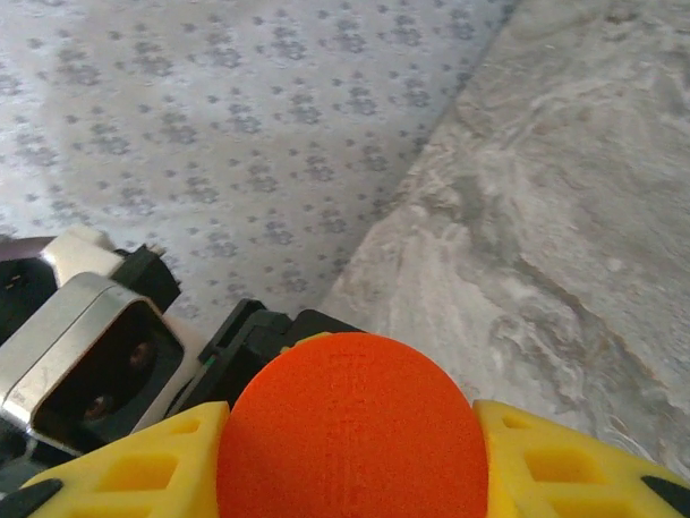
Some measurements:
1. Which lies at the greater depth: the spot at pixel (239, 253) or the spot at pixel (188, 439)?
the spot at pixel (239, 253)
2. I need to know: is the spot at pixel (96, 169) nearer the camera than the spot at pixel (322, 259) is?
yes
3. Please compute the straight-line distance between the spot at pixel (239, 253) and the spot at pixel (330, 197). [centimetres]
16.3 centimetres
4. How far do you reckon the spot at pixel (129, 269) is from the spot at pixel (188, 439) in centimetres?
7.7 centimetres
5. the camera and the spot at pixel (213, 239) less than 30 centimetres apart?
no
